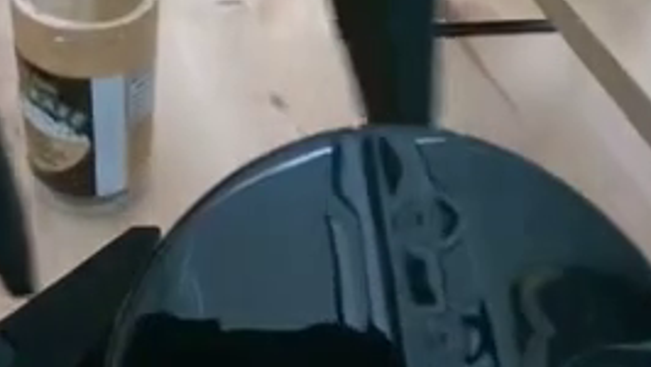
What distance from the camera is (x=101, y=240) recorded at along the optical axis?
36.1cm

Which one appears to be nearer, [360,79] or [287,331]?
[287,331]

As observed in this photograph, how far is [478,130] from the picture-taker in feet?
1.520

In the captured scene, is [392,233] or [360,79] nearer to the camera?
[392,233]

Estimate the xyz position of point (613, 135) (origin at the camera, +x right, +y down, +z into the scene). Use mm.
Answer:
(167, -29, 482)

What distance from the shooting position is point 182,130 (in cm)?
41.9

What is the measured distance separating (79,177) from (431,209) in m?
0.304

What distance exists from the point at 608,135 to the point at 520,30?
0.332 feet

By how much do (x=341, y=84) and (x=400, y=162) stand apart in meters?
0.404

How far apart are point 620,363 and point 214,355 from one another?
3.1 cm

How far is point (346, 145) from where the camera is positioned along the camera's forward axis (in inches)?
2.73

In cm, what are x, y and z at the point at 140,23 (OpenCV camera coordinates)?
(-7.2, -6.3, 30.1)

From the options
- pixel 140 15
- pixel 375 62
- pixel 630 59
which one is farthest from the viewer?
pixel 140 15

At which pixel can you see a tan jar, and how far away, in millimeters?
[81,74], 304 millimeters

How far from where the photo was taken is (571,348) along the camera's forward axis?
2.48 inches

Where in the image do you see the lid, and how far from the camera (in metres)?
[409,348], 0.063 metres

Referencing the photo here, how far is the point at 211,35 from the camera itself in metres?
0.478

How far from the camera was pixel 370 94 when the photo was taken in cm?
14.4

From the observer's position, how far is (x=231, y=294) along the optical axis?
0.064 metres
